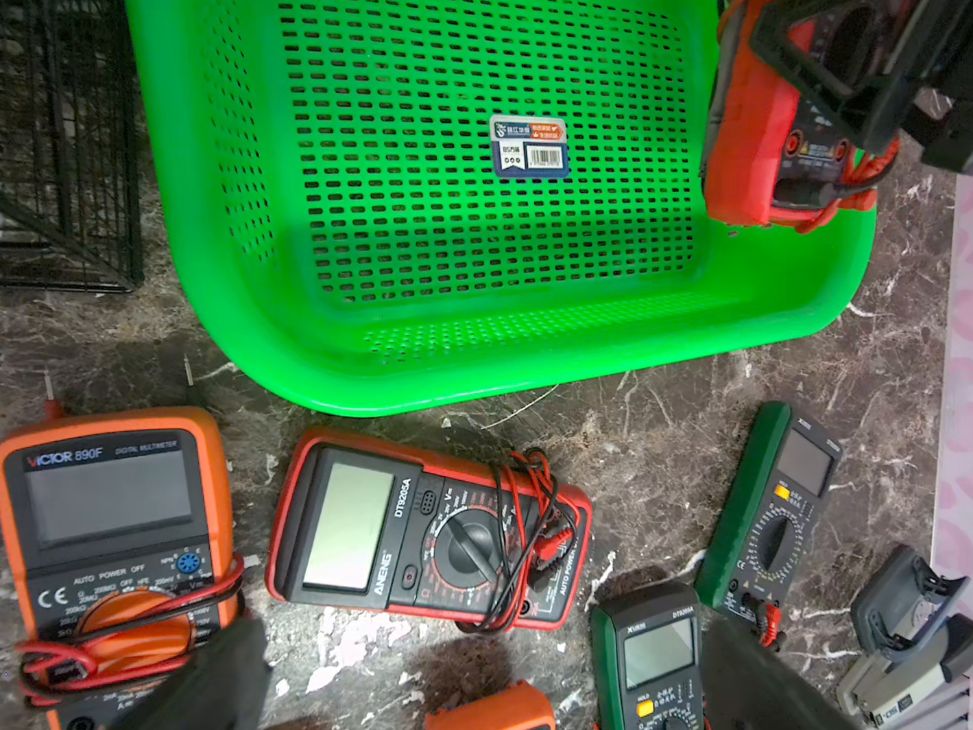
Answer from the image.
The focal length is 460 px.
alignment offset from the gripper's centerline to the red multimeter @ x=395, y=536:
48 millimetres left and 95 millimetres down
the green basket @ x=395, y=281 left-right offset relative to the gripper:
51 millimetres left
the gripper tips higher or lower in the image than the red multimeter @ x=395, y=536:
lower
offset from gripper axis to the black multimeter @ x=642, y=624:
113 millimetres right and 204 millimetres down
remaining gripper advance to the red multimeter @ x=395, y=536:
128 millimetres
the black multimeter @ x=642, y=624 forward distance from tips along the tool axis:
159 millimetres
